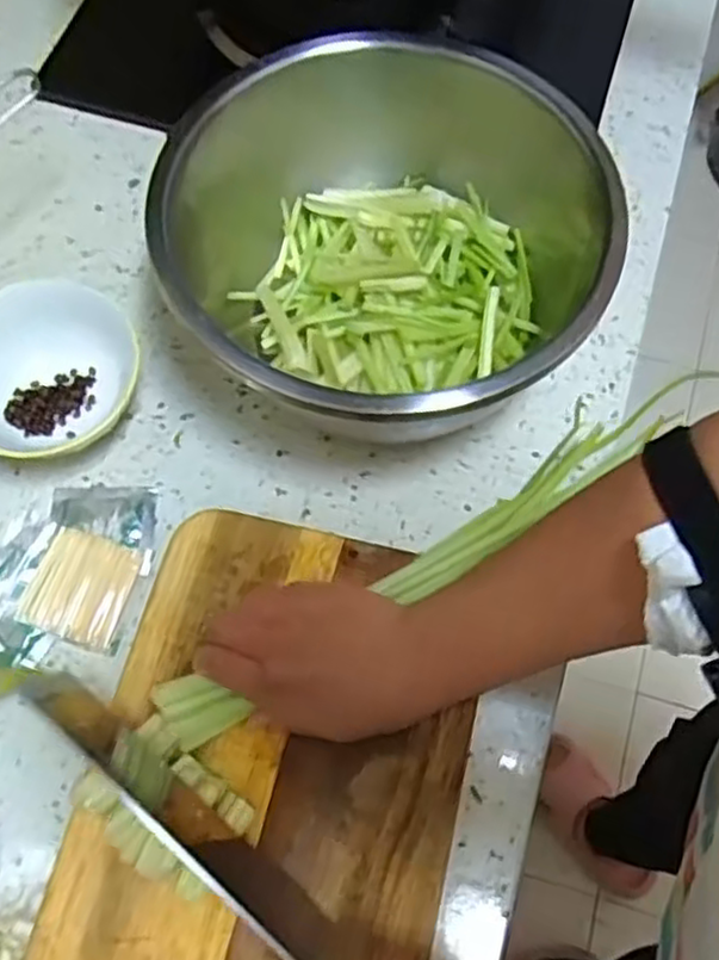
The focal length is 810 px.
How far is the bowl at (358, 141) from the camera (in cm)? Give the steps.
Endpoints: (144, 238), (628, 238)
Actual span ≈ 31.4 cm
Span in pixels = 628 − 144 = 484 px
Distance from the camera = focal length × actual span / span in pixels = 810 × 31.4 / 484 = 52.5 cm
